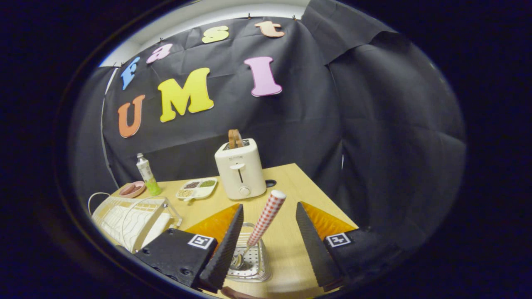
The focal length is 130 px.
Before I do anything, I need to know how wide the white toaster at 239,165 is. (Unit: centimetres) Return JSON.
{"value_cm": 11.7}
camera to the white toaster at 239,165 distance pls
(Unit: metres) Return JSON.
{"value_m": 0.327}
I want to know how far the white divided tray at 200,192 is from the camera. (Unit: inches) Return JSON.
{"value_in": 15.8}
